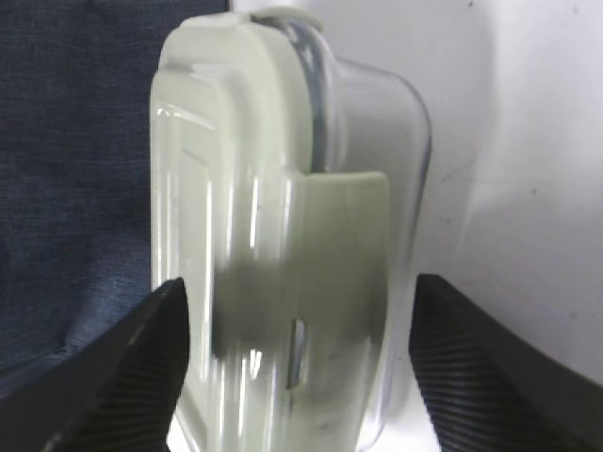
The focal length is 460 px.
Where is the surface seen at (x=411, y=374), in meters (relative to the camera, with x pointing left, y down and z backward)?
(-0.035, 0.053, -0.150)

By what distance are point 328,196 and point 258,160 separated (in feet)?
0.055

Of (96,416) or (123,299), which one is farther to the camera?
(123,299)

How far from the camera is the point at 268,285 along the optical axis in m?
0.099

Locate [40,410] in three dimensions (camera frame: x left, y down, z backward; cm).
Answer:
(3.6, 2.8, -6.4)

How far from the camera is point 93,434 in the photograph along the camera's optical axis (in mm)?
67

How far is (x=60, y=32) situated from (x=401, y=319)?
206 millimetres

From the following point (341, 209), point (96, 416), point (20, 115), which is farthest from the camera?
point (20, 115)

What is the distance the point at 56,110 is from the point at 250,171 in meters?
0.171

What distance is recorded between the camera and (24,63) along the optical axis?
0.215 m

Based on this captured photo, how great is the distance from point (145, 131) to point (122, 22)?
2.24 inches

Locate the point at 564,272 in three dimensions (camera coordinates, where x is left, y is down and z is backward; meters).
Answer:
(-0.061, 0.015, -0.108)

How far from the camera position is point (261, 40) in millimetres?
101

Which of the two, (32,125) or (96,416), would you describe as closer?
(96,416)

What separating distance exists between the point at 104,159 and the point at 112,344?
176 millimetres

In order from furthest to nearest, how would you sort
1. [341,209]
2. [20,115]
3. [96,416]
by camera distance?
[20,115]
[341,209]
[96,416]

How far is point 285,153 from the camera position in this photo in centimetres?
9.4

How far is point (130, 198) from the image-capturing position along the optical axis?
0.809ft

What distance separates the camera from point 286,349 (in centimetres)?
9.9

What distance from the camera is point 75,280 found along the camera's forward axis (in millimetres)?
237

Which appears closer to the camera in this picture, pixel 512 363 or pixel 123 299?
pixel 512 363

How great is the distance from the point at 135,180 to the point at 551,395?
0.730 ft

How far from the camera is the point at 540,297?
0.113 metres
